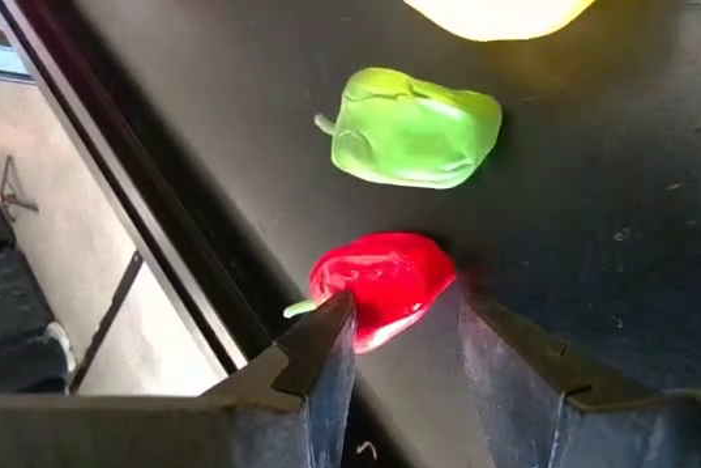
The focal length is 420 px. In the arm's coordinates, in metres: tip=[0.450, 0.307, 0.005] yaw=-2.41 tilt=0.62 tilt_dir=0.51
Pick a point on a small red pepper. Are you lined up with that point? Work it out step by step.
Small red pepper: at (384, 277)
Where the gripper would land if lowered vertically: (414, 312)
Gap right in the image ≈ -0.003 m
Gap up in the image ≈ 0.012 m
Image right, in the arm's axes = (cos(yaw), sin(yaw)) = (cos(-2.41), sin(-2.41)) = (-0.744, -0.668)
Image up, in the arm's axes = (-sin(yaw), cos(yaw)) = (0.668, -0.744)
Move = gap right × image right + gap up × image up = -0.003 × (-0.744, -0.668) + 0.012 × (0.668, -0.744) = (0.010, -0.007) m
Target = tip + move = (0.450, 0.307) + (0.010, -0.007) = (0.460, 0.300) m
Distance to move = √(0.010² + (-0.007)²) = 0.012 m
Lined up (within 0.02 m)? 0.012 < 0.02, so yes
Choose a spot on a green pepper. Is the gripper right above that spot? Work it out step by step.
Green pepper: at (414, 126)
Where the gripper would land if lowered vertically: (414, 312)
Gap right in the image ≈ 0.007 m
Gap up in the image ≈ 0.046 m
Image right, in the arm's axes = (cos(yaw), sin(yaw)) = (cos(-2.41), sin(-2.41)) = (-0.744, -0.668)
Image up, in the arm's axes = (-sin(yaw), cos(yaw)) = (0.668, -0.744)
Move = gap right × image right + gap up × image up = 0.007 × (-0.744, -0.668) + 0.046 × (0.668, -0.744) = (0.026, -0.039) m
Target = tip + move = (0.450, 0.307) + (0.026, -0.039) = (0.476, 0.268) m
Distance to move = √(0.026² + (-0.039)²) = 0.047 m
Lined up (within 0.02 m)? 0.047 ≥ 0.02, so no
